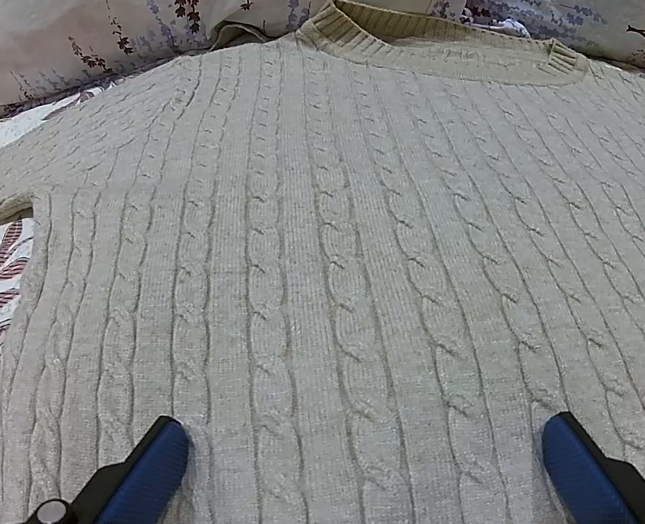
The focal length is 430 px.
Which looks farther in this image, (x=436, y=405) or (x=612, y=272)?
(x=612, y=272)

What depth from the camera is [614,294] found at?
11.9 cm

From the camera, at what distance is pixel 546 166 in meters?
0.165

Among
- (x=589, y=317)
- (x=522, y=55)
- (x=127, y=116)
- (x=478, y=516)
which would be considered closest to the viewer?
(x=478, y=516)

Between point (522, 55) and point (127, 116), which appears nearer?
point (127, 116)

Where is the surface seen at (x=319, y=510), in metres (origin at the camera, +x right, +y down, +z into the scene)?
(-0.002, 0.057, 0.087)

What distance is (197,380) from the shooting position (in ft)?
0.363

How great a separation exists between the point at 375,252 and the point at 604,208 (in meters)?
0.100

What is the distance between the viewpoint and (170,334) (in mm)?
120

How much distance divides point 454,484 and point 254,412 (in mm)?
54

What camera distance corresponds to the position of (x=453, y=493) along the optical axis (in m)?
0.087

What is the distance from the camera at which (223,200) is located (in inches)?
6.13

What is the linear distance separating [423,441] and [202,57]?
261 mm

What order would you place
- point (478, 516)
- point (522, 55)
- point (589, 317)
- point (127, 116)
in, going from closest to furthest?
point (478, 516), point (589, 317), point (127, 116), point (522, 55)

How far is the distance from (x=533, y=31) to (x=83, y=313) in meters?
0.369

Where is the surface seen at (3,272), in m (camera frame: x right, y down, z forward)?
(-0.144, 0.000, 0.152)

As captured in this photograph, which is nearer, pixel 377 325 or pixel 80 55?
pixel 377 325

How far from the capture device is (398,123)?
188 millimetres

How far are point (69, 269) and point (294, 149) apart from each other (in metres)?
0.102

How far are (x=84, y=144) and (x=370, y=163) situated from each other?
15.0 cm

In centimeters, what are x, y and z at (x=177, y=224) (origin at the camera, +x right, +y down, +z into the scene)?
(-5.3, -1.4, 14.9)

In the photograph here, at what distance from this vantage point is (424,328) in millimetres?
116

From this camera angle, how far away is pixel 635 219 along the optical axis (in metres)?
0.142
